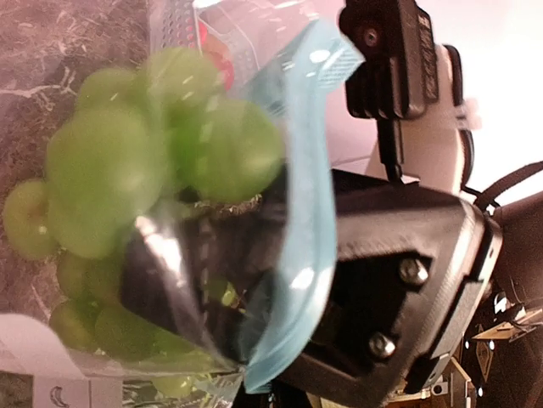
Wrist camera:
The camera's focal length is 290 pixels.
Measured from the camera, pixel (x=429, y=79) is 9 centimeters away.
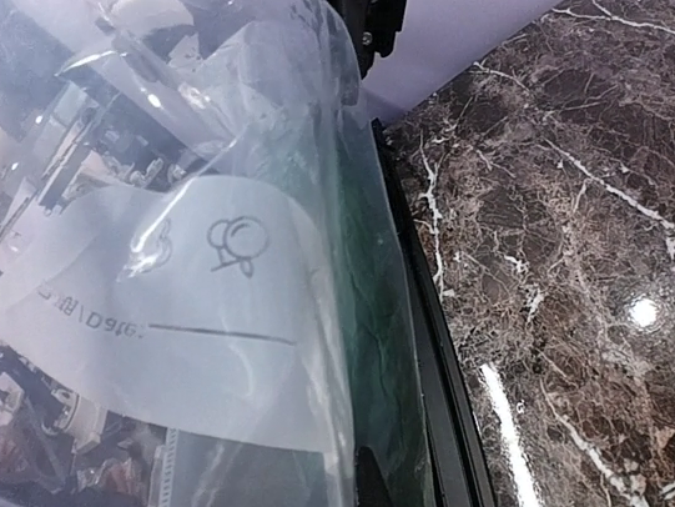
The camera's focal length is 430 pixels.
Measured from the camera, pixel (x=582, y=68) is 43 centimeters away.
